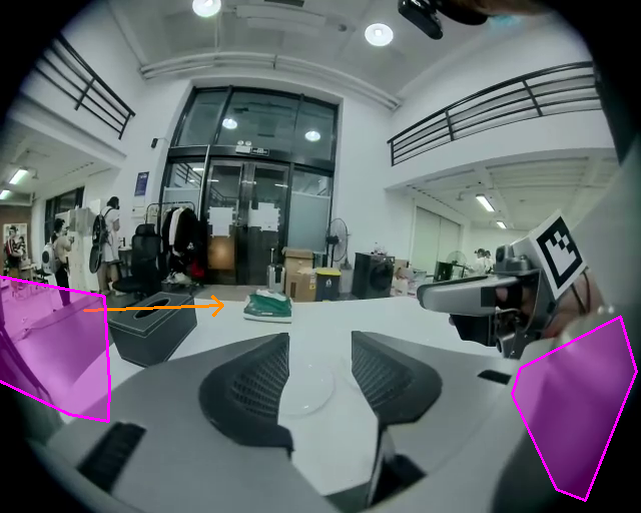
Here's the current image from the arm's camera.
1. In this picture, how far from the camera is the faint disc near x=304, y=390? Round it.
23 cm.
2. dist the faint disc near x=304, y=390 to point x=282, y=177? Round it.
324 cm.
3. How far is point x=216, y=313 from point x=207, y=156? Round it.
327 cm.
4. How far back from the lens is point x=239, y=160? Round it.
243 cm.
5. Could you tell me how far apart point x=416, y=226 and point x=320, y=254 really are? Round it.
271 cm.
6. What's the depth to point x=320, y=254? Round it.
334 cm.
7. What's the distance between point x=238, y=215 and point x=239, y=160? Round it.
113 cm.
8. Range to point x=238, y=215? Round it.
261 cm.
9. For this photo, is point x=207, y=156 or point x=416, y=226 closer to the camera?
Point x=207, y=156.
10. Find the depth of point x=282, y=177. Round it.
276 cm.
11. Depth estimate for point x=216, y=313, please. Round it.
45 cm.
